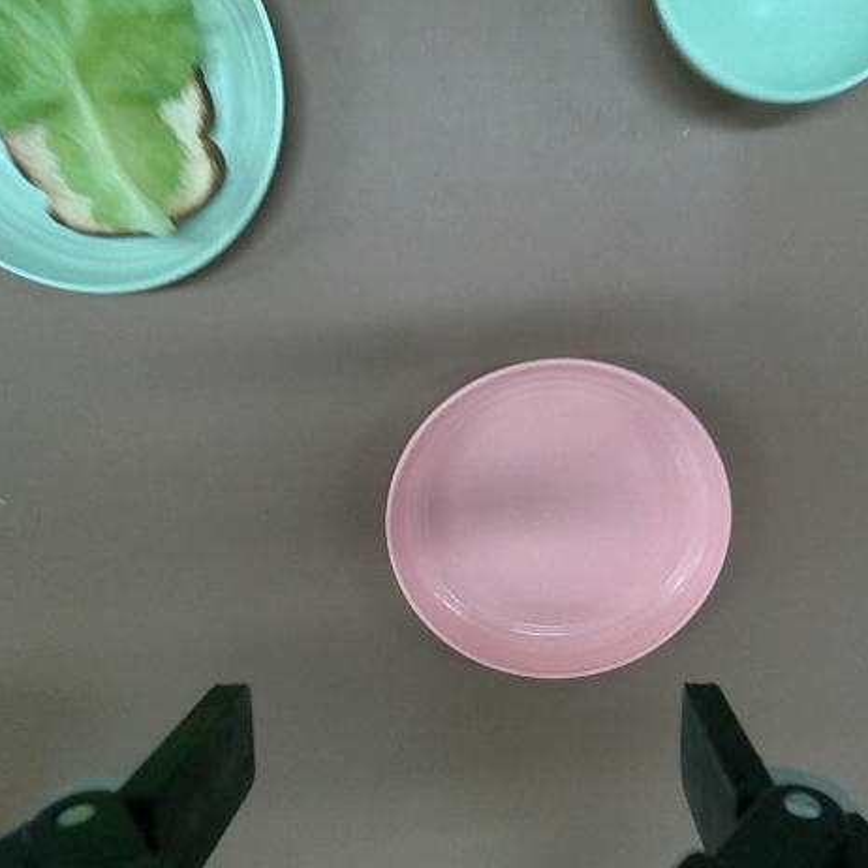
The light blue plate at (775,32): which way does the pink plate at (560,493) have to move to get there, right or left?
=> right
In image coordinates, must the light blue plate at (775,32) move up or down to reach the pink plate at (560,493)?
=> down
